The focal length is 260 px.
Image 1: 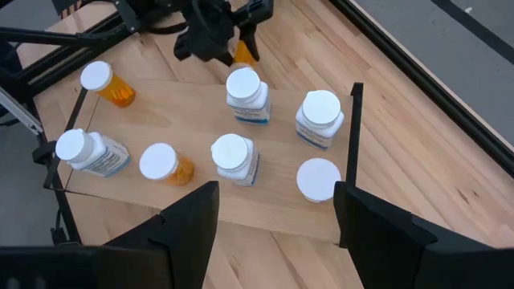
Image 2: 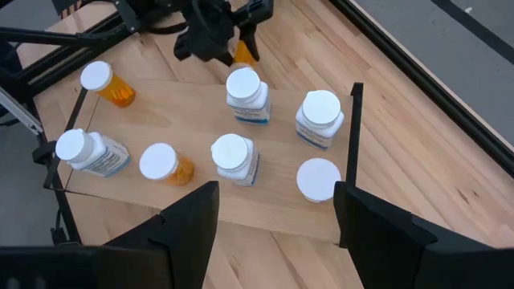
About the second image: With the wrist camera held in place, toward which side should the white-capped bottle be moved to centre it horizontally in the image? right
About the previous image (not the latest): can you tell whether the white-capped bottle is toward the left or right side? left
